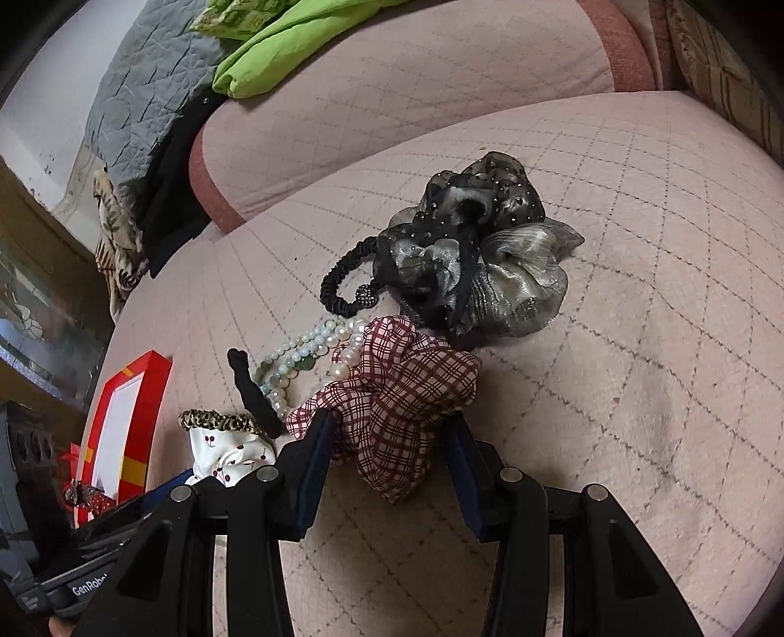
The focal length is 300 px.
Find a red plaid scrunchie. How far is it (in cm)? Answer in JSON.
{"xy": [402, 382], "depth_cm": 10.9}
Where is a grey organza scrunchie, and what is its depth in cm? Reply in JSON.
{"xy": [490, 255], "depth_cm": 11.5}
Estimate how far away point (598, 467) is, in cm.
8.4
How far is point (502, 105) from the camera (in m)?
0.269
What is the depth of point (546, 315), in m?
0.108
